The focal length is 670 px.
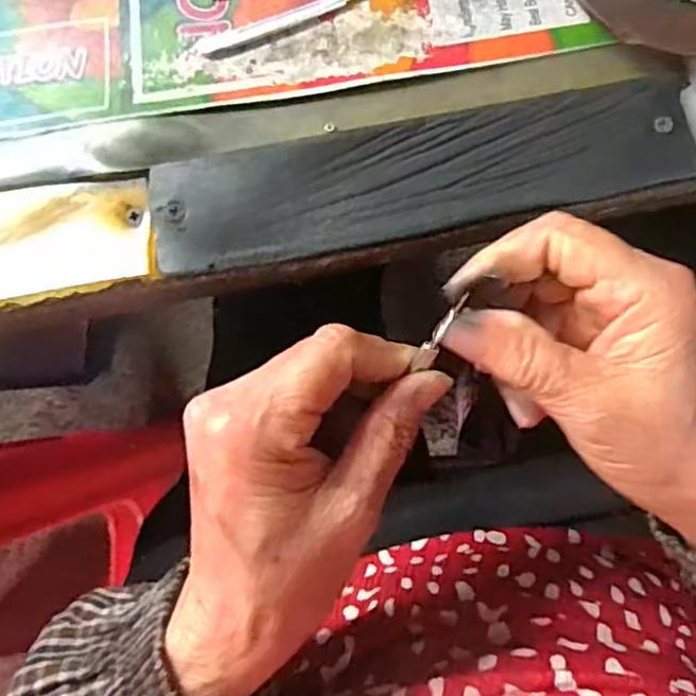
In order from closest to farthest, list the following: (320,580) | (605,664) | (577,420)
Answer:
(577,420), (320,580), (605,664)

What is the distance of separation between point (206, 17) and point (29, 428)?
0.823 meters

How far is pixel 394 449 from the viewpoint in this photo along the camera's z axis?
0.235 metres

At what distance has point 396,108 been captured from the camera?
28.5 centimetres

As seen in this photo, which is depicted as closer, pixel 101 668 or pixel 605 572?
pixel 101 668

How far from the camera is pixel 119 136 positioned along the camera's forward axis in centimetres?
29.6

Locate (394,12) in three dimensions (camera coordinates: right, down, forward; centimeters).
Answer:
(2.1, -15.5, 28.8)

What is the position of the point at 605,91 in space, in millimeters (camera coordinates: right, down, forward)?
(110, -109, 260)

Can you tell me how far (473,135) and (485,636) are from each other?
0.701 ft

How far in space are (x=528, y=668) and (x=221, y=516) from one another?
0.441 feet

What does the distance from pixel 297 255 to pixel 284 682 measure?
0.602 ft

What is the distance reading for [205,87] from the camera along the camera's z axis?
29.6 centimetres

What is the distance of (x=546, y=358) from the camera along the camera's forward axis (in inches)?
8.10

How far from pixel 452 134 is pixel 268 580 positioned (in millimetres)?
178

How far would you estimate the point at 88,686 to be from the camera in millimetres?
251

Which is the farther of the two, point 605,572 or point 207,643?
point 605,572

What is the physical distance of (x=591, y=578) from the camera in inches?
12.73

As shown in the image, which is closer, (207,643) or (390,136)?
(207,643)

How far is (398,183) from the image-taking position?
10.75 inches

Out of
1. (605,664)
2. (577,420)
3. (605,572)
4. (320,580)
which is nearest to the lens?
(577,420)

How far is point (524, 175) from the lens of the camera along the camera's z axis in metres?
0.267

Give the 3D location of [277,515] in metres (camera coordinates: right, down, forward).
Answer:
(-0.019, 0.048, 0.218)

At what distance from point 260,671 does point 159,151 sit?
0.202 meters
